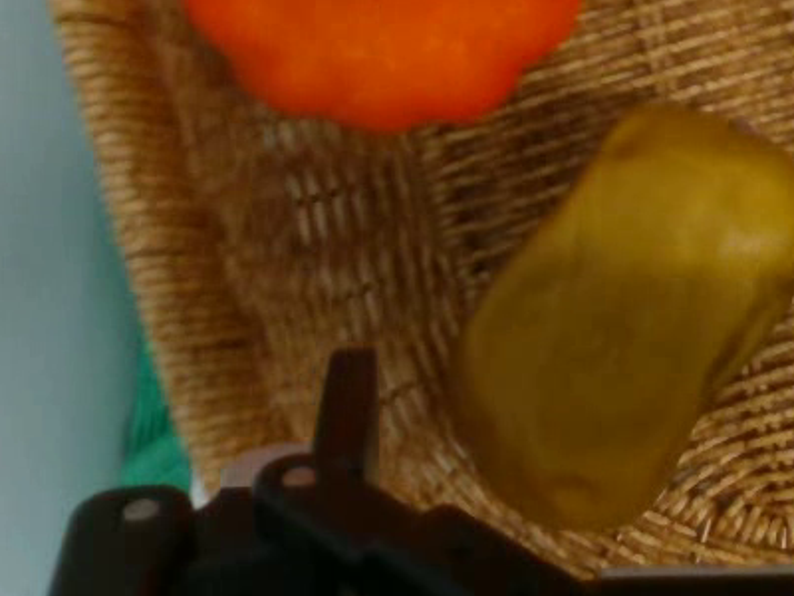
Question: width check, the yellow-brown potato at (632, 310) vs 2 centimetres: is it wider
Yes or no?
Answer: yes

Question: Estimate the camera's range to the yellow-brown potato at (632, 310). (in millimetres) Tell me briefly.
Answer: The yellow-brown potato at (632, 310) lies at roughly 234 millimetres from the camera.

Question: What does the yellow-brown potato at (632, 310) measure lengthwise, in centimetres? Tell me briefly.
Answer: From one end to the other, the yellow-brown potato at (632, 310) is roughly 9.0 centimetres.

